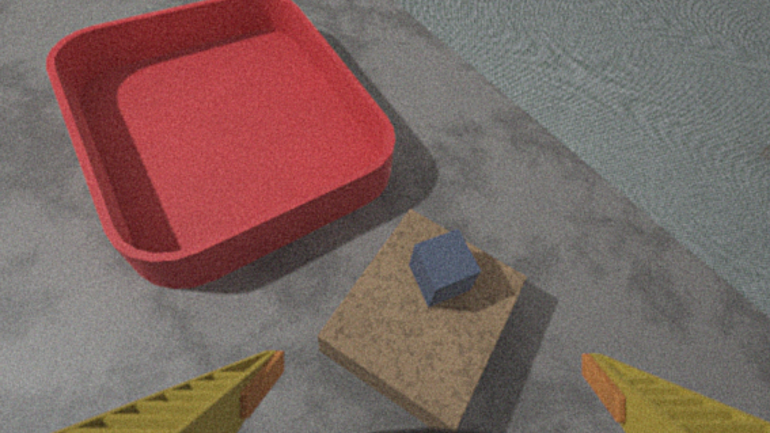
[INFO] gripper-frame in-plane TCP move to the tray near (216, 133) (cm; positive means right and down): (-19.7, -9.0)
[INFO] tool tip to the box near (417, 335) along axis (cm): 16.6
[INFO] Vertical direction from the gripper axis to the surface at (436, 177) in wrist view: up
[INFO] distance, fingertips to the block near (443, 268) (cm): 16.0
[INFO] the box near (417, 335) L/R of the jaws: left
